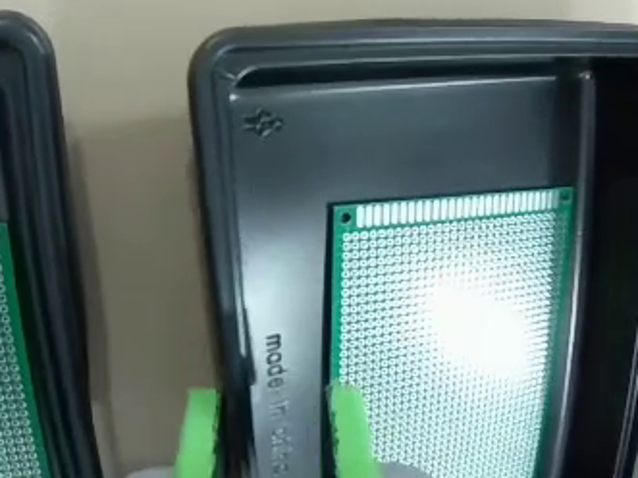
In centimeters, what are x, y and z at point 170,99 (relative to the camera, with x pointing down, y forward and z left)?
(-3.2, 15.6, 3.4)

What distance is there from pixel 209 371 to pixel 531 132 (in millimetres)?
104

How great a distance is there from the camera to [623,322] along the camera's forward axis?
185mm

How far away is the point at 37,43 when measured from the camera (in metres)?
0.12

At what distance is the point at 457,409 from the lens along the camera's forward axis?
7.30 inches

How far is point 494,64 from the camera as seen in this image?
158mm

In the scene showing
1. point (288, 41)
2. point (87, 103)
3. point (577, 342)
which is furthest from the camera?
point (577, 342)

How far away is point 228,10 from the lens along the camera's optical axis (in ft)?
0.51

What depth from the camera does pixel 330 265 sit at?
162 mm

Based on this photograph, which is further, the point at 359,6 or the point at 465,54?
the point at 359,6

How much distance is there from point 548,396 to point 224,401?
10.6 cm

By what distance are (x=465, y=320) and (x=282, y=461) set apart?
0.06 meters

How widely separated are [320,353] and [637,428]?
0.324 ft

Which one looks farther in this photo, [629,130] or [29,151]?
[629,130]

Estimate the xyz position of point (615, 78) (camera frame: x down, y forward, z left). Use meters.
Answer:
(-0.043, 0.175, -0.082)

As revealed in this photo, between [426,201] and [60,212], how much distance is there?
8.5 cm

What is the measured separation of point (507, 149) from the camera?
0.559ft

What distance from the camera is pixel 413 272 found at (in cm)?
16.9

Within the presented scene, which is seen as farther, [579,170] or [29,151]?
[579,170]

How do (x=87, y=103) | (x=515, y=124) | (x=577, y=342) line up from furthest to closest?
(x=577, y=342)
(x=515, y=124)
(x=87, y=103)

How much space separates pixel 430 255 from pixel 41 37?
4.06 inches

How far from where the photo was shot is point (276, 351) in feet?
0.54

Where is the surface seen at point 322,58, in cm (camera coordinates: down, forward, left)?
(-3.4, 12.6, -0.1)
